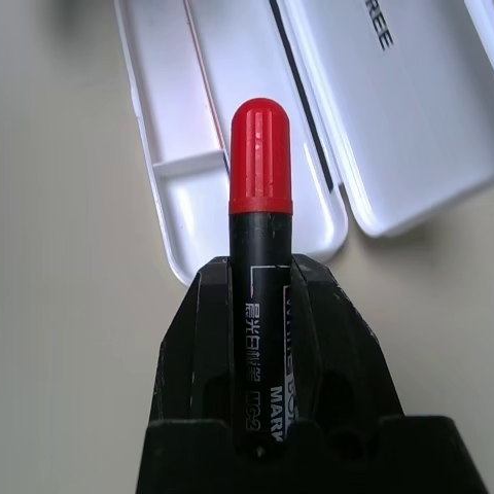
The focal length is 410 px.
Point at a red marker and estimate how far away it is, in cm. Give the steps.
Location: (259, 196)
Edges: (258, 99), (265, 452)
Apparent size = sqrt((265 - 258)^2 + (452 - 99)^2) = 353 px
True size ≈ 9.6 cm
Depth = focal length * true size / apparent size = 410 * 9.6 / 353 = 11.2 cm
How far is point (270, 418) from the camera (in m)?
0.105
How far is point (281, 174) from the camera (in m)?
0.115
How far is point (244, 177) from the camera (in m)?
0.114
